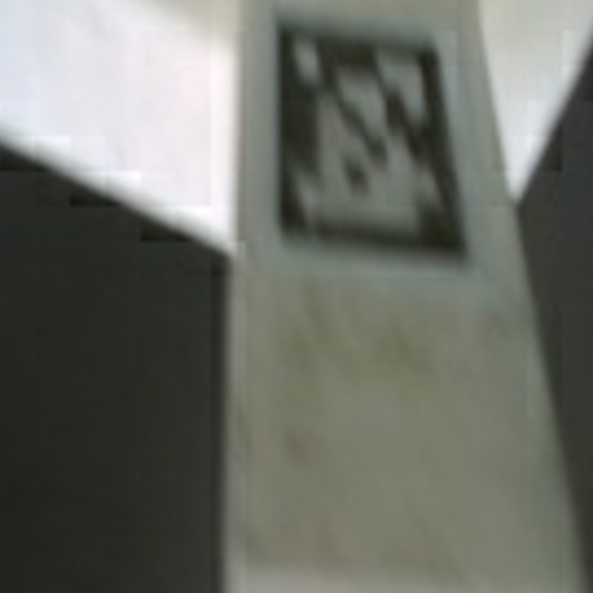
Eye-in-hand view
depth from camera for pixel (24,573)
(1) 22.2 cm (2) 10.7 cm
(1) 22.2 cm
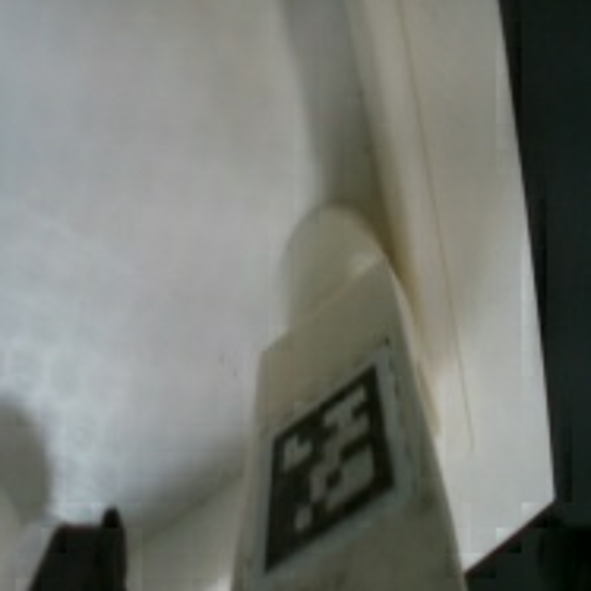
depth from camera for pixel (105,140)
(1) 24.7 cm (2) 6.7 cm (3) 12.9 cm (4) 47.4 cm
(3) 12.9 cm
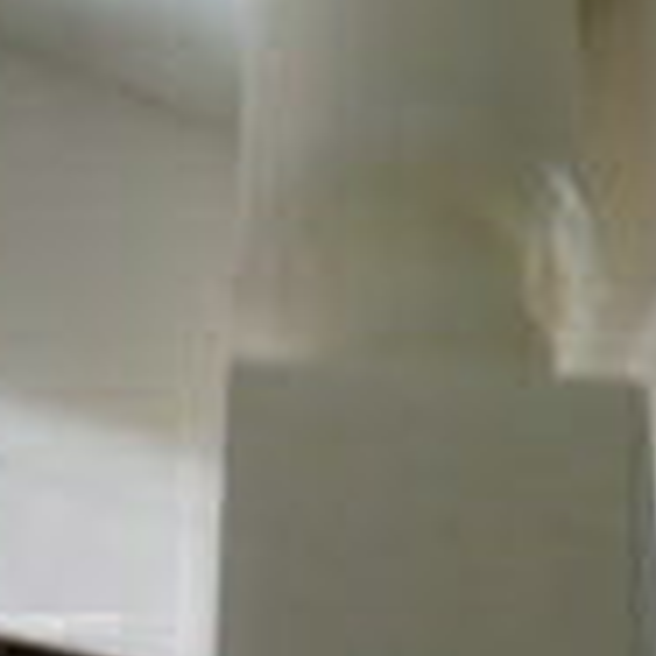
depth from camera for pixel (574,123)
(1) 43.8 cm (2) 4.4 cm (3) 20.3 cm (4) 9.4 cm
(4) 9.4 cm
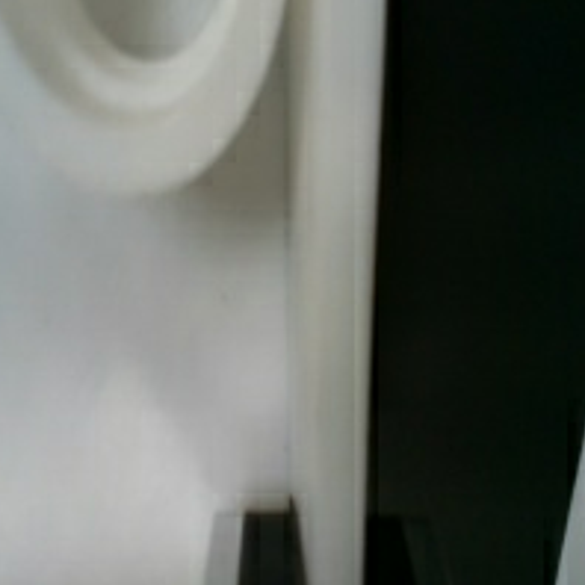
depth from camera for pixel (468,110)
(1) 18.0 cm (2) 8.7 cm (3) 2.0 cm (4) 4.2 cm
(2) 8.7 cm
